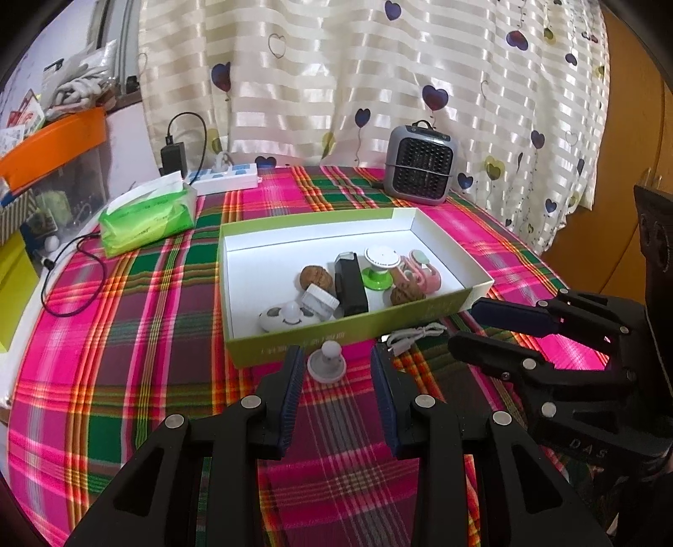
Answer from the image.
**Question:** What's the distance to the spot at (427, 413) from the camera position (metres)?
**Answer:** around 0.072 m

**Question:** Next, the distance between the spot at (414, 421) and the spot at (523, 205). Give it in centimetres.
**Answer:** around 99.2 cm

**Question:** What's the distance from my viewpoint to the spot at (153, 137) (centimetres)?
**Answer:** around 35.4 cm

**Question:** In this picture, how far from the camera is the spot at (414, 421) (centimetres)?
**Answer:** around 7.3 cm

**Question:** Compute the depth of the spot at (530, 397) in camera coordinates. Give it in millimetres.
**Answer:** around 81 mm

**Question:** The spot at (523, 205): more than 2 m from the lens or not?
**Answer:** no

